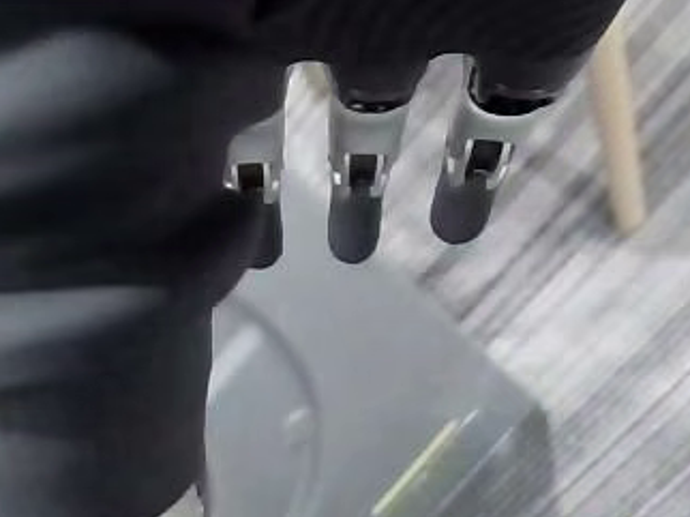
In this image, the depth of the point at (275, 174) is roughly 13.3 cm.
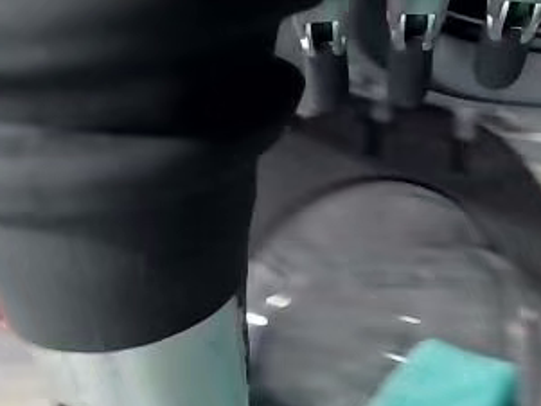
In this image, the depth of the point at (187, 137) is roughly 6.3 cm.
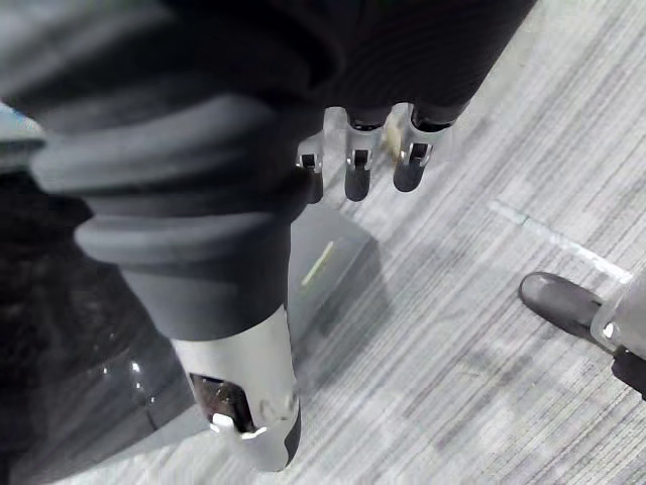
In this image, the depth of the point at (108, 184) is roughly 4.3 cm.
